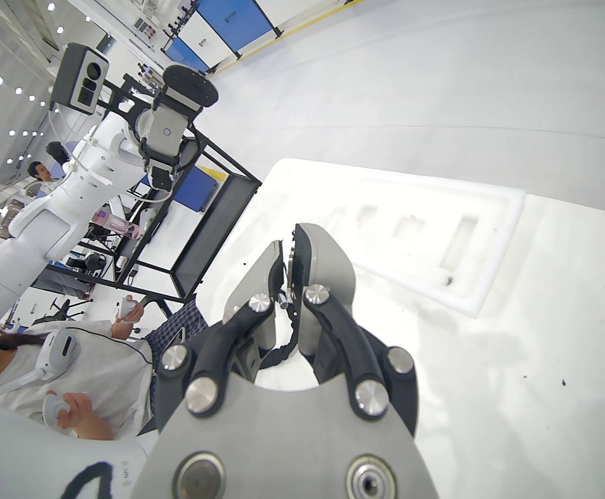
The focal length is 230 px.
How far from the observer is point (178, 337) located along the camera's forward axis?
32.84 inches

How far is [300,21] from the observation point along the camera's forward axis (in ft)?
8.931

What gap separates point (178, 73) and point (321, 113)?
5.730 feet

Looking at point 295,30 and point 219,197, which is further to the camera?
point 295,30

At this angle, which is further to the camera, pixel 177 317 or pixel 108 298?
pixel 108 298

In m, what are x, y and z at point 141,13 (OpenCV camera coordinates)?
(-3.153, -4.790, 4.301)

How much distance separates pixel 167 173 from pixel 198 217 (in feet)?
7.860

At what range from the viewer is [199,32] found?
12.344 feet

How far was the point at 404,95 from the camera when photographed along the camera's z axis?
1.310 meters

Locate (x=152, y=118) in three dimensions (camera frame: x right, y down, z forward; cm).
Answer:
(-17.4, -15.4, 27.6)

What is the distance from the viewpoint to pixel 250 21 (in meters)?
3.118

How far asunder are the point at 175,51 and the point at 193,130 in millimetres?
5293

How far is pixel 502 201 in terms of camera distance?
326 millimetres

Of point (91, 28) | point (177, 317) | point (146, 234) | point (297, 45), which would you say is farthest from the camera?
point (91, 28)

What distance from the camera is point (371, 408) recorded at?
0.054m

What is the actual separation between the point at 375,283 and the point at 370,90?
160.2 centimetres

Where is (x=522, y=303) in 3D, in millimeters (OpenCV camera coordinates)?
(329, 88, 293)

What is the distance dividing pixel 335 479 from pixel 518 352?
0.391 meters

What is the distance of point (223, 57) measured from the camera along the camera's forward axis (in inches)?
159.25

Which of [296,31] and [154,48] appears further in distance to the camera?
[154,48]

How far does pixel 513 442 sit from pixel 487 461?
0.041 metres

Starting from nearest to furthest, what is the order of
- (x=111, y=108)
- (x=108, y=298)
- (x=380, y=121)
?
(x=111, y=108), (x=380, y=121), (x=108, y=298)

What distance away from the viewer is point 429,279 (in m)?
0.355
